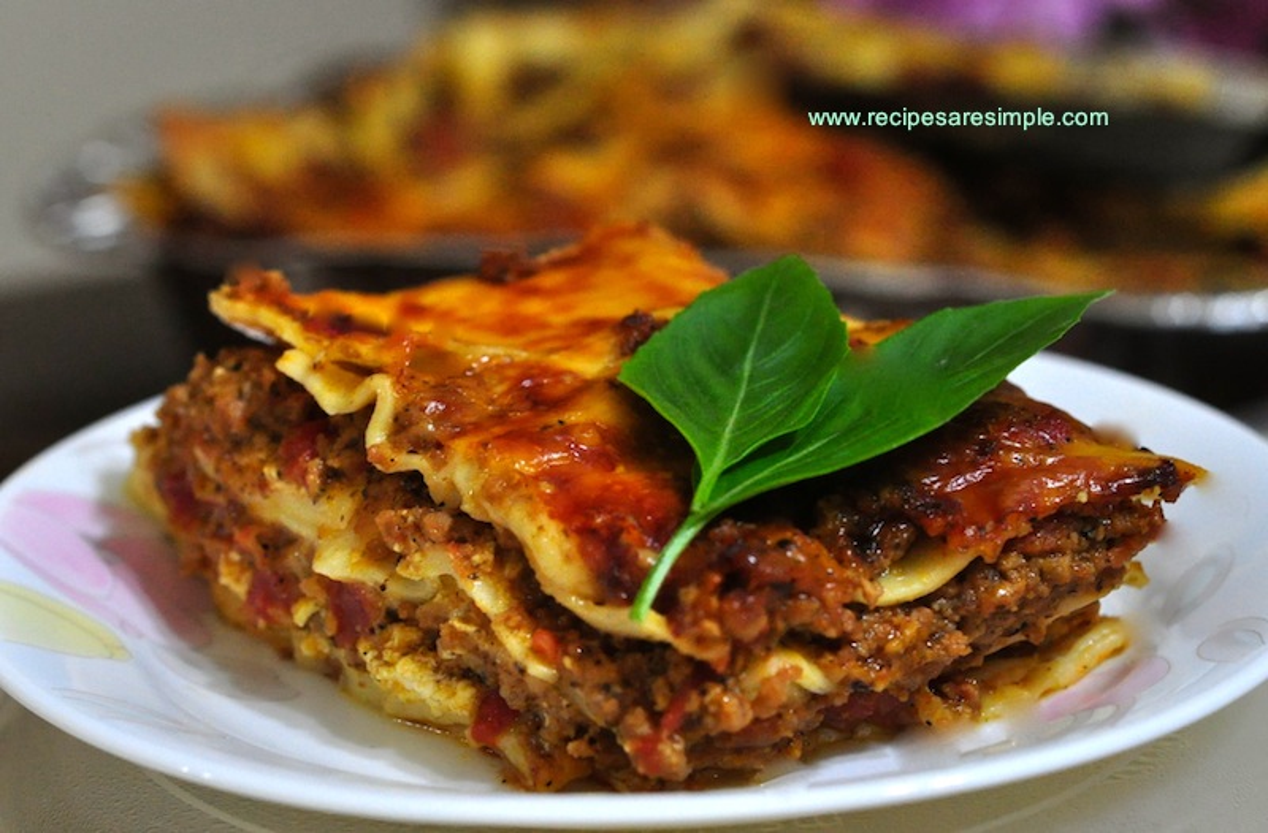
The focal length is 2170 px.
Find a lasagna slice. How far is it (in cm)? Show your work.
Position in the image: (571, 496)
Opposite edges: (135, 441), (1118, 631)
Apparent size = sqrt((1118 - 135)**2 + (631 - 441)**2) = 1001 px
True size ~ 11.9 cm
Distance from the camera = focal length * true size / apparent size = 2170 * 11.9 / 1001 = 25.8 cm
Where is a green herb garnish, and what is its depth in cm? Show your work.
Position in the image: (813, 385)
Opposite edges: (666, 418), (1103, 295)
Apparent size = sqrt((1103 - 666)**2 + (418 - 295)**2) = 454 px
True size ~ 5.3 cm
Distance from the camera = focal length * true size / apparent size = 2170 * 5.3 / 454 = 25.3 cm
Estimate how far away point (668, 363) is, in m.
0.261
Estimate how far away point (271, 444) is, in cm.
29.4
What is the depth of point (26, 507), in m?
0.312
